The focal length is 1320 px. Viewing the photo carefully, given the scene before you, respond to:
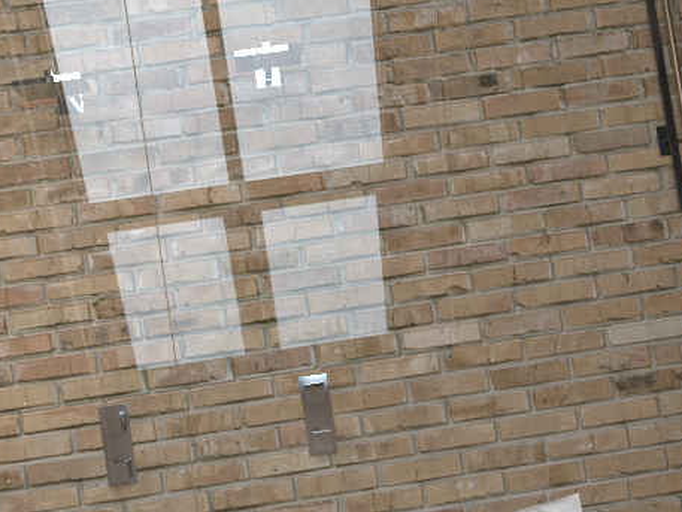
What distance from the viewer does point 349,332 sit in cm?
308

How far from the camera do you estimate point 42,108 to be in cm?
310

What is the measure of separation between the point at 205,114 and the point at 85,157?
296 millimetres

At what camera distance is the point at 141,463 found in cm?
303

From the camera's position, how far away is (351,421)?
306cm

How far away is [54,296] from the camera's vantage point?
121 inches

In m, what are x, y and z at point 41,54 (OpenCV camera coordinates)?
(-0.70, -0.47, 3.12)

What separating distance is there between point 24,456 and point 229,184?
0.78m

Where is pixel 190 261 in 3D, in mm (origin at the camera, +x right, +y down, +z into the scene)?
(-351, 14, 3084)

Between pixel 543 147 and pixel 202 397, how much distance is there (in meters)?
1.00

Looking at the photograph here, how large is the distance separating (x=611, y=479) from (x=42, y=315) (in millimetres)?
1376

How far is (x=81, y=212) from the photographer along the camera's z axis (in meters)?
3.08

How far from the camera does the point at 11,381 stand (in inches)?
120

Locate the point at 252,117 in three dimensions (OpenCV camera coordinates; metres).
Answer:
(-0.21, -0.33, 3.12)

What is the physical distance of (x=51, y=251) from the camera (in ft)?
10.1

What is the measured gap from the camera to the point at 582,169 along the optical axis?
3145 millimetres

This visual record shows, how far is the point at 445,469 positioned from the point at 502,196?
66cm

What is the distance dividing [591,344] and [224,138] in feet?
3.24
